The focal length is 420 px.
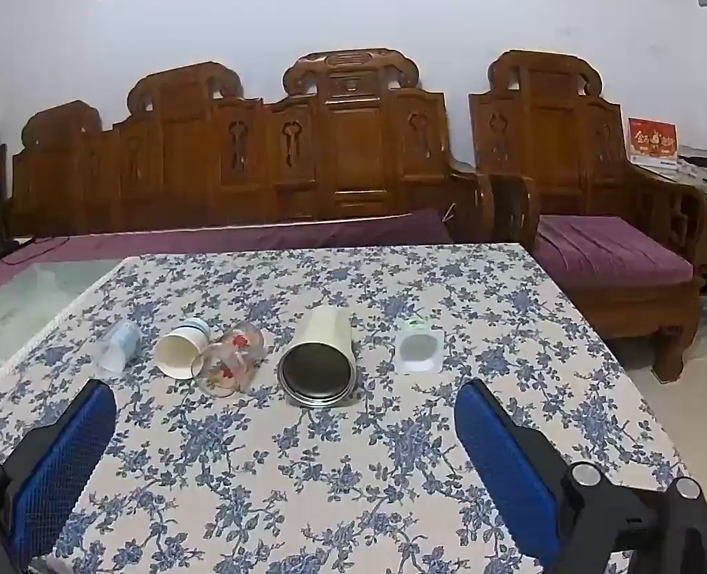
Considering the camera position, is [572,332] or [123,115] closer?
[572,332]

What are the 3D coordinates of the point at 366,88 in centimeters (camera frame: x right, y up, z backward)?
(7.2, 75.8, -149.4)

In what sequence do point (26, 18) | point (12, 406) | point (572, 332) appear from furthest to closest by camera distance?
point (26, 18) → point (572, 332) → point (12, 406)

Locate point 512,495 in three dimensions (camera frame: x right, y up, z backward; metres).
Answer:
(0.038, -0.047, -0.084)

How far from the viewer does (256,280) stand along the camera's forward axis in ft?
2.759

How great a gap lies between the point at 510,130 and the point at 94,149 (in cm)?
180.8

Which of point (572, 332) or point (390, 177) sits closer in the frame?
point (572, 332)

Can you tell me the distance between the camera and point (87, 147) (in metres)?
1.581

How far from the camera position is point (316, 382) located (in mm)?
512

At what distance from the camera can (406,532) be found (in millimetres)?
334

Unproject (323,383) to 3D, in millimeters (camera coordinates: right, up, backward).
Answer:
(-35, -120, -514)

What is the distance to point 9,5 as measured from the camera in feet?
4.220

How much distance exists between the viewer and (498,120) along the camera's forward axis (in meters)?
1.495

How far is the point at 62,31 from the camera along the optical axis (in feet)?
4.561

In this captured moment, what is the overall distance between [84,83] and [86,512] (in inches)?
76.76

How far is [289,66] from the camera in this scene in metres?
1.495

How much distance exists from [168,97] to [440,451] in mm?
1703

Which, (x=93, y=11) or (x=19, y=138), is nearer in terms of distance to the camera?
(x=93, y=11)

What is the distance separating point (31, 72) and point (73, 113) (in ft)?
1.369

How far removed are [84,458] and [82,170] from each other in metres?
2.014

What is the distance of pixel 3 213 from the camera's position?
1595 mm

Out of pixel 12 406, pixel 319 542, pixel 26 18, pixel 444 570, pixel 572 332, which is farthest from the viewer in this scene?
pixel 26 18

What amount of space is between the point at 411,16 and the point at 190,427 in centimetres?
160.6
